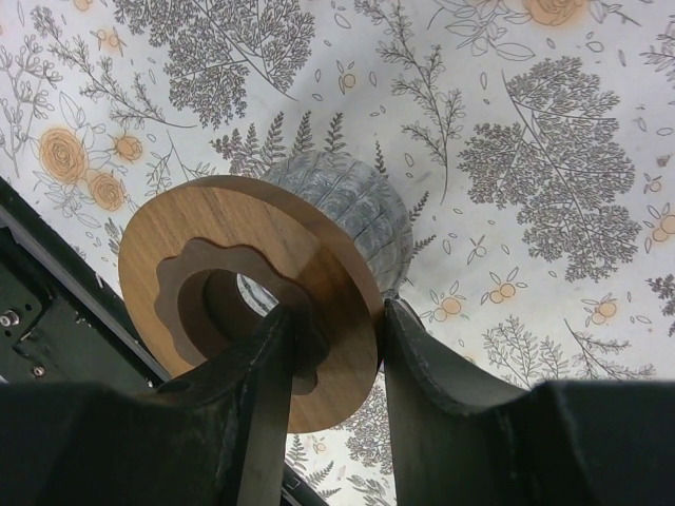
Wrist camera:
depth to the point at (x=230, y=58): 25.4cm.
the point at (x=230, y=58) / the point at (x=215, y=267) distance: 17.9cm.
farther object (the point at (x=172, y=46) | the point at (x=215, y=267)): The point at (x=172, y=46).
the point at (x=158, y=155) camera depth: 28.4cm.
